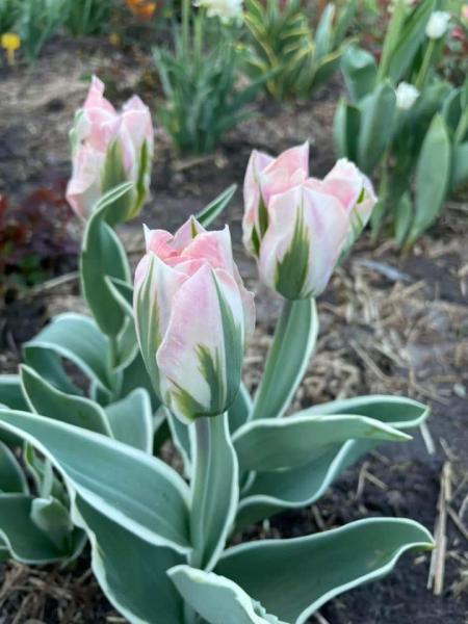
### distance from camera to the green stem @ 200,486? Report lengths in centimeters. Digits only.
43.1

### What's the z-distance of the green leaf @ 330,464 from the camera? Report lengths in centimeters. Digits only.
48.6

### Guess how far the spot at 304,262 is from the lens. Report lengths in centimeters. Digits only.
40.9

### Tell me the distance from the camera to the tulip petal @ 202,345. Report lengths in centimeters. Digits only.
35.4

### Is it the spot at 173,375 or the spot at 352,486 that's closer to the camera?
spot at 173,375

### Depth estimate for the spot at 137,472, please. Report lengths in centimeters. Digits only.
43.0

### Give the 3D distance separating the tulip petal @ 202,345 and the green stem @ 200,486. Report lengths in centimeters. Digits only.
9.4

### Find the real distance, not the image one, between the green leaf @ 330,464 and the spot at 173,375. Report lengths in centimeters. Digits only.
14.6

